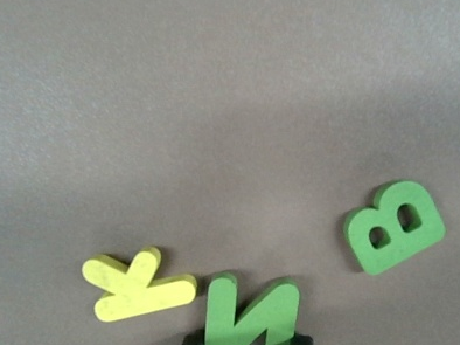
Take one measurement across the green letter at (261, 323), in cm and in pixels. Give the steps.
Real size ≈ 2.9 cm
Opposite edges: (206, 319), (294, 326)
Apparent size = √((294 − 206)² + (326 − 319)²) = 88 px
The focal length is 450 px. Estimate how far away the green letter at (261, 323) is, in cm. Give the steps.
Distance from the camera = focal length × real size ÷ apparent size = 450 × 2.9 ÷ 88 = 14.8 cm
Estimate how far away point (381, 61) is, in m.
0.150
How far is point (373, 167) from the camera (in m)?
0.155
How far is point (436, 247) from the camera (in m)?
0.161
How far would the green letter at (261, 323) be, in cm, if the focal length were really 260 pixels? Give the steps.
Distance from the camera = focal length × real size ÷ apparent size = 260 × 2.9 ÷ 88 = 8.6 cm
